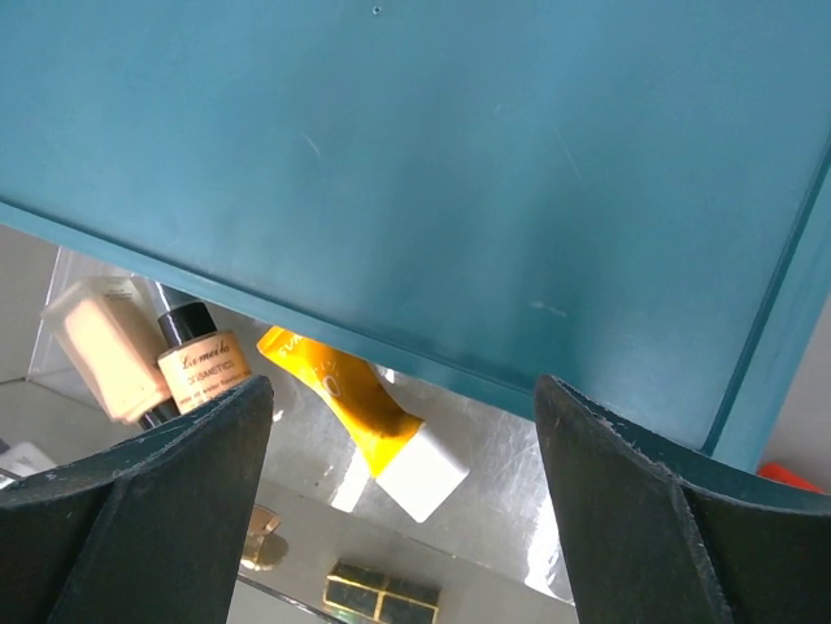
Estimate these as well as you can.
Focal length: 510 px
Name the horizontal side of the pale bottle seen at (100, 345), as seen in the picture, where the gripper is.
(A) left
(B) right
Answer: (B)
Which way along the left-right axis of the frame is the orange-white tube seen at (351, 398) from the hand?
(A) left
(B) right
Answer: (A)
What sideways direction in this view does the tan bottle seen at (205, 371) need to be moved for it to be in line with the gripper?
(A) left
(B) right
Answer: (B)
